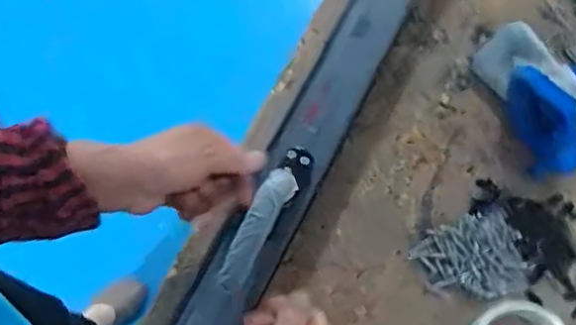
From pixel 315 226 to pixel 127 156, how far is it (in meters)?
0.23

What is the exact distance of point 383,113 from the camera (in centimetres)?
63.3

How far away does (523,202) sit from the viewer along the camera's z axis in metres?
0.60

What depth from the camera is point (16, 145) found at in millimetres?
402

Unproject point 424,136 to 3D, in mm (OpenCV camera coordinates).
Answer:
(143, -26, 628)

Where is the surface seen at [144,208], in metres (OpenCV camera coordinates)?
(-0.118, 0.038, 0.474)

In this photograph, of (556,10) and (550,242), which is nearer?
(550,242)

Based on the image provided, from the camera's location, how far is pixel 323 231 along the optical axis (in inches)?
23.53

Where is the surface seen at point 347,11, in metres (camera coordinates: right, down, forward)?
(0.061, -0.155, 0.627)

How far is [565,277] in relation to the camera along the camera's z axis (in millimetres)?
573

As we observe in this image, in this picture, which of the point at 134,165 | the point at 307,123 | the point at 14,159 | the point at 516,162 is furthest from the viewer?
the point at 516,162

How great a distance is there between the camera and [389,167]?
612 mm

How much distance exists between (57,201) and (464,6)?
0.51 metres

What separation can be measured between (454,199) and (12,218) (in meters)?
0.42

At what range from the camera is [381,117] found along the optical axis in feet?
2.07

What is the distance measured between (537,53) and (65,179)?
0.49 meters

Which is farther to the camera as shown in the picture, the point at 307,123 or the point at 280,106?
the point at 280,106

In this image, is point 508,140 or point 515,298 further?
point 508,140

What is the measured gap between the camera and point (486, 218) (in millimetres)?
595

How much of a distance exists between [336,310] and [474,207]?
0.18 meters

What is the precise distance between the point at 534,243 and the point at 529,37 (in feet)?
0.70

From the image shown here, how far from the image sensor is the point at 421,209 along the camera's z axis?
59.8 centimetres

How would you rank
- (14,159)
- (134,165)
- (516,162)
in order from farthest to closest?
(516,162), (134,165), (14,159)
